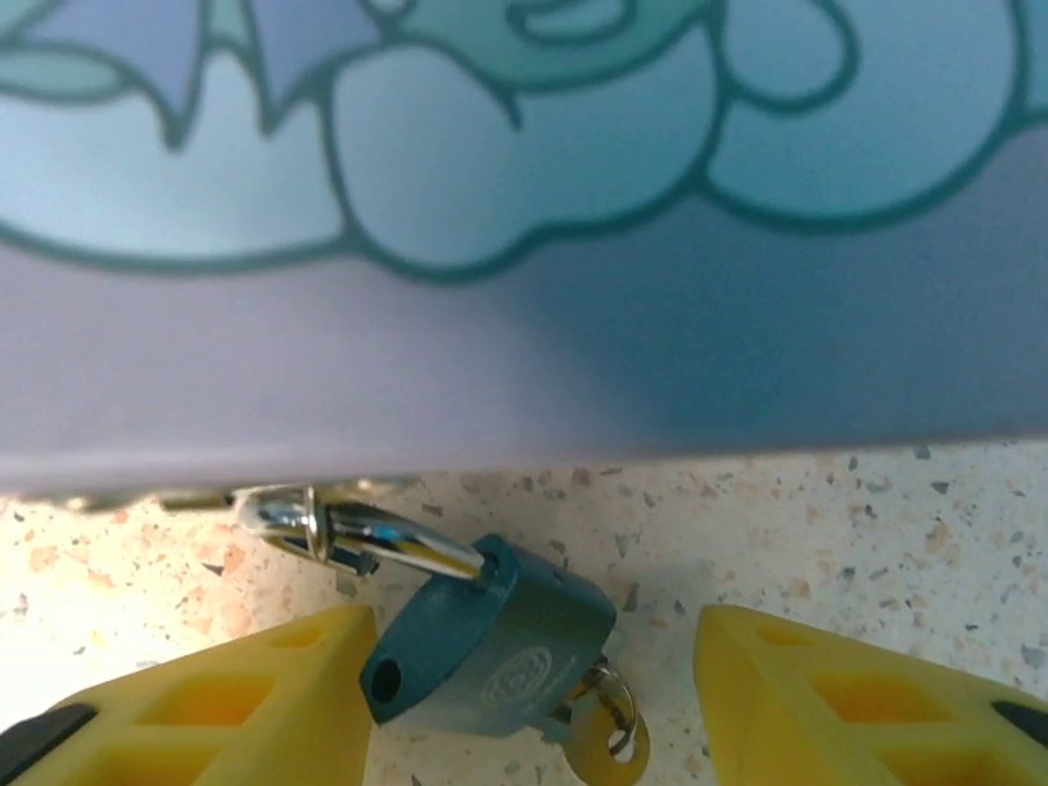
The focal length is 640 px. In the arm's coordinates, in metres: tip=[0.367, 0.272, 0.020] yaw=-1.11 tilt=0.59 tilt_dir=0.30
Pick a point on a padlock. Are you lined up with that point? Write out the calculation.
Padlock: at (492, 647)
Going straight down, the gripper lands at: (535, 637)
Error right in the image ≈ -0.007 m
Error up in the image ≈ 0.004 m
Image right, in the arm's axes = (cos(yaw), sin(yaw)) = (cos(-1.11), sin(-1.11)) = (0.445, -0.896)
Image up, in the arm's axes = (-sin(yaw), cos(yaw)) = (0.896, 0.445)
Move = error right * image right + error up * image up = -0.007 * (0.445, -0.896) + 0.004 * (0.896, 0.445) = (0.000, 0.008) m
Goal = tip + move = (0.367, 0.272) + (0.000, 0.008) = (0.367, 0.280) m
Distance to move = sqrt(0.000^2 + 0.008^2) = 0.008 m
Lined up (within 0.02 m)? 0.008 < 0.02, so yes
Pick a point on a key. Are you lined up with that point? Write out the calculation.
Key: at (603, 729)
Going straight down, the gripper lands at: (535, 637)
Error right in the image ≈ 0.012 m
Error up in the image ≈ -0.016 m
Image right, in the arm's axes = (cos(yaw), sin(yaw)) = (cos(-1.11), sin(-1.11)) = (0.445, -0.896)
Image up, in the arm's axes = (-sin(yaw), cos(yaw)) = (0.896, 0.445)
Move = error right * image right + error up * image up = 0.012 * (0.445, -0.896) + (-0.016) * (0.896, 0.445) = (-0.009, -0.018) m
Goal = tip + move = (0.367, 0.272) + (-0.009, -0.018) = (0.358, 0.254) m
Distance to move = sqrt((-0.009)^2 + (-0.018)^2) = 0.02012 m
Lined up (within 0.02 m)? 0.02012 >= 0.02, so no
